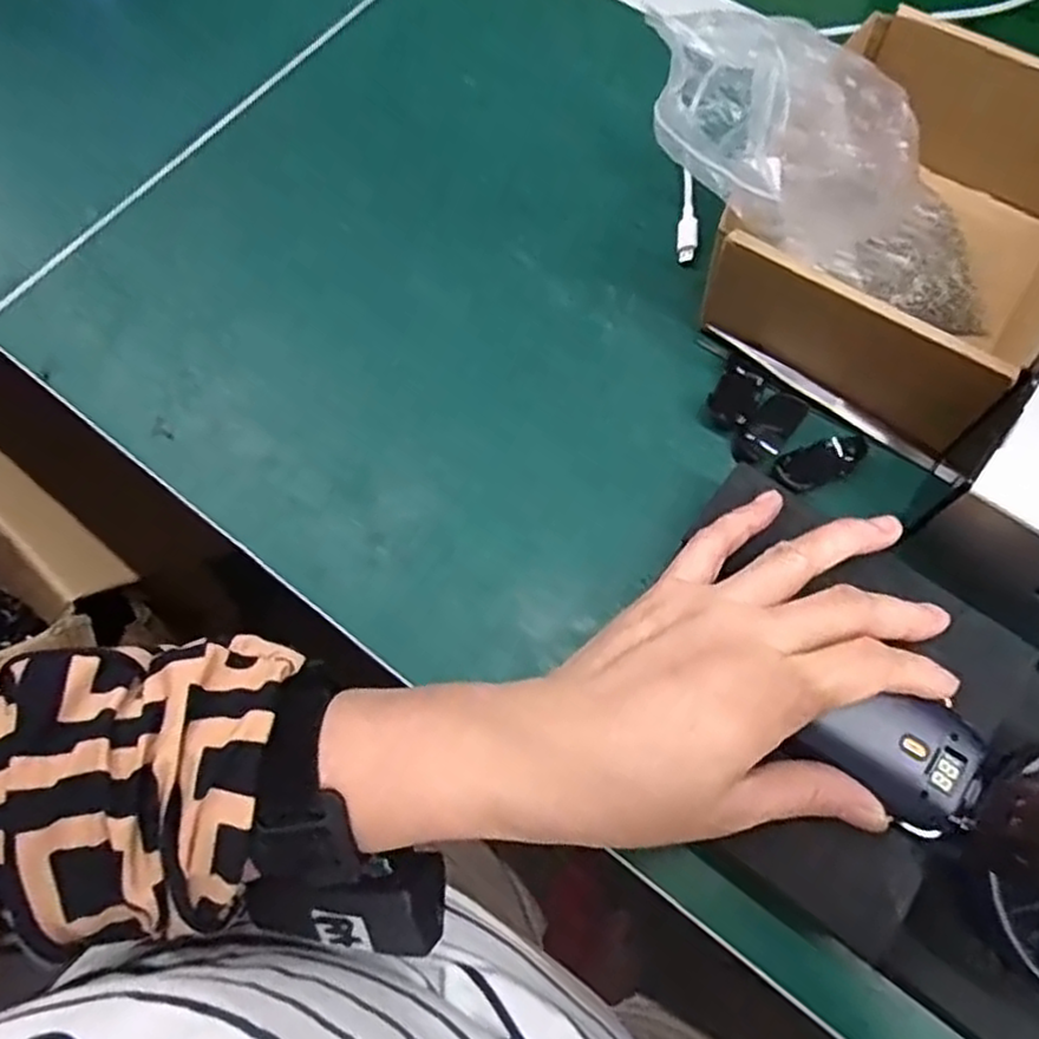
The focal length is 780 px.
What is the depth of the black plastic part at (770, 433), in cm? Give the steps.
Endpoints: (792, 395), (741, 462)
Actual size ≈ 4.0 cm
Size in pixels = √((792 - 741)² + (462 - 395)²) = 84 px
Distance = focal length × actual size / size in pixels = 780 × 4.0 / 84 = 37.1 cm
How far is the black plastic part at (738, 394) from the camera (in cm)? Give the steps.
Endpoints: (751, 366), (715, 430)
Actual size ≈ 3.5 cm
Size in pixels = √((751 - 715)² + (430 - 366)²) = 73 px
Distance = focal length × actual size / size in pixels = 780 × 3.5 / 73 = 37.4 cm
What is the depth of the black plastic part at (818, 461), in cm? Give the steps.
Endpoints: (772, 477), (867, 443)
Actual size ≈ 4.7 cm
Size in pixels = √((867 - 772)² + (477 - 443)²) = 101 px
Distance = focal length × actual size / size in pixels = 780 × 4.7 / 101 = 36.3 cm
